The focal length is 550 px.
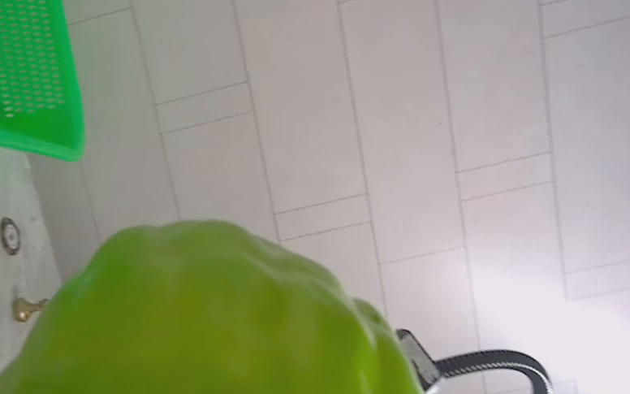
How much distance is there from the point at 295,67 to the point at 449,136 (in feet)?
0.702

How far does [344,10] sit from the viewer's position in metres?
0.709

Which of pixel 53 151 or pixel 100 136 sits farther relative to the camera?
pixel 100 136

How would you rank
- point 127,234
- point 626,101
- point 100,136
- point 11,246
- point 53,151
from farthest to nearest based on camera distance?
point 626,101 → point 100,136 → point 11,246 → point 53,151 → point 127,234

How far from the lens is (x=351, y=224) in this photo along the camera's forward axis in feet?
2.500

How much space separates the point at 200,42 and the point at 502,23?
370 millimetres

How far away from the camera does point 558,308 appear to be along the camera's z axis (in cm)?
80.7

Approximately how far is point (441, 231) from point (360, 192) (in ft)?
0.387

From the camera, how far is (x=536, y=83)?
750 mm

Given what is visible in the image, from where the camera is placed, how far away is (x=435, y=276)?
0.786 metres

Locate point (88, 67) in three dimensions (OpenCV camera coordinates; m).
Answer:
(-0.302, -0.161, 0.682)

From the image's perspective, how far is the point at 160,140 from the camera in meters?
0.711

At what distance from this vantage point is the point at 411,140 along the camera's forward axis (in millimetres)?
748

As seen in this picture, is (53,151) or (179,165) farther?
(179,165)

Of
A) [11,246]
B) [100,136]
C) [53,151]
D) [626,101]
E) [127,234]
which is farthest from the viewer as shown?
[626,101]

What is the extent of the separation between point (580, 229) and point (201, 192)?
19.42 inches

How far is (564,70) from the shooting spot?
0.750 meters

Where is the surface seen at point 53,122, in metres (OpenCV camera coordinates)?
(-0.292, -0.078, 0.563)

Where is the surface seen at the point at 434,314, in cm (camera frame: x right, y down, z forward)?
(15.5, 15.5, 79.8)

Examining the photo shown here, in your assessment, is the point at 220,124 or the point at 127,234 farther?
the point at 220,124

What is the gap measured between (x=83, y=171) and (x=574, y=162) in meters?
0.639

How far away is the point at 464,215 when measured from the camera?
77.4 cm

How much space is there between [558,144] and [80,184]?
62.4 centimetres
